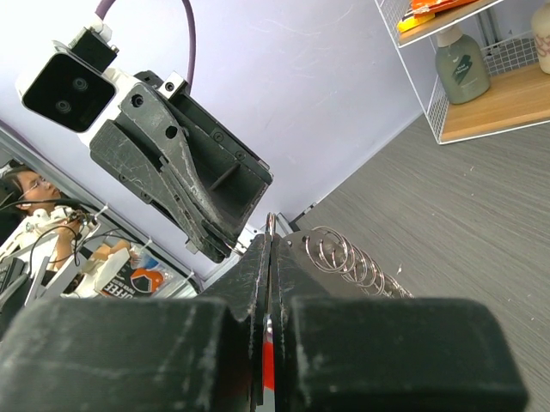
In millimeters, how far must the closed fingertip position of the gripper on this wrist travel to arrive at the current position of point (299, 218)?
728

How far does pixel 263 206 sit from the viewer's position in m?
0.877

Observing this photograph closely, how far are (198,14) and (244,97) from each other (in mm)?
185

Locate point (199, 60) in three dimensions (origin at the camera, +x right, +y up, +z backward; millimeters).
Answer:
(-159, 302, -696)

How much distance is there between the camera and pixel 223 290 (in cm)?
8.7

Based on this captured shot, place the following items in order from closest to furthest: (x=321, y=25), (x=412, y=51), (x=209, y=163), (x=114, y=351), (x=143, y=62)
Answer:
(x=114, y=351) → (x=209, y=163) → (x=143, y=62) → (x=321, y=25) → (x=412, y=51)

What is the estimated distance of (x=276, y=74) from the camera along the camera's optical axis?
75.4 centimetres

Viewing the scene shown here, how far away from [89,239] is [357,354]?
84.1cm

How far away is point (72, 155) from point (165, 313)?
31.24 inches

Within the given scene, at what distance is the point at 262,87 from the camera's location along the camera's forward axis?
29.83 inches

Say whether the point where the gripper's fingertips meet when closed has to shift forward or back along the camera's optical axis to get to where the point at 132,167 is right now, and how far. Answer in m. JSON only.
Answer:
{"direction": "forward", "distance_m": 0.042}

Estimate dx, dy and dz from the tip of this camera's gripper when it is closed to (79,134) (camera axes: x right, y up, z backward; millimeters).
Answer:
(-129, 66, -74)

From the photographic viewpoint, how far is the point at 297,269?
10.4 cm

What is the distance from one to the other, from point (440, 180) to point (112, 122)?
619 millimetres

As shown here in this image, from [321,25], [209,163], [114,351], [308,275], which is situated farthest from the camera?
[321,25]

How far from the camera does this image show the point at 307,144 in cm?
84.8

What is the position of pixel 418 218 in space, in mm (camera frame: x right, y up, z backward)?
(266, -24, -626)

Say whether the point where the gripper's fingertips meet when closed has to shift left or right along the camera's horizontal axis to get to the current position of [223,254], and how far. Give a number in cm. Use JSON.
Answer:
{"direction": "left", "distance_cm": 2.0}

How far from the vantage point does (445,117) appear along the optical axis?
2.431 feet

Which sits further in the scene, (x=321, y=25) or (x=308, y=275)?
(x=321, y=25)

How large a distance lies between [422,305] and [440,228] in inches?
24.04

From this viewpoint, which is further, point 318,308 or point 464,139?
point 464,139

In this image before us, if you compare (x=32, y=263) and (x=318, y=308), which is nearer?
(x=318, y=308)

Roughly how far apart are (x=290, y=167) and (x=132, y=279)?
1.949ft

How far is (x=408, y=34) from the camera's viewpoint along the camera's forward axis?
58.5 centimetres

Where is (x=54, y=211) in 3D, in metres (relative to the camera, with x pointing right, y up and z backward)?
(-0.476, -0.013, -0.715)

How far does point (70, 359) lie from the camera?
0.031 metres
